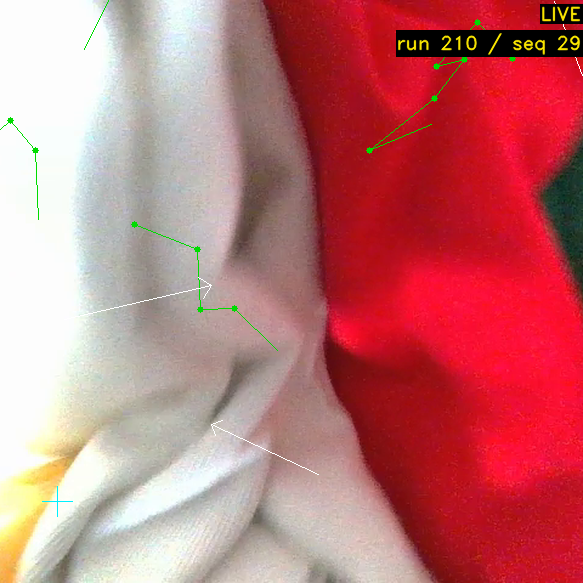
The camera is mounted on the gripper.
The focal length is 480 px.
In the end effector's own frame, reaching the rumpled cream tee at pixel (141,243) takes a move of 3.1 centimetres to the left, 4.9 centimetres up and 0.4 centimetres back.
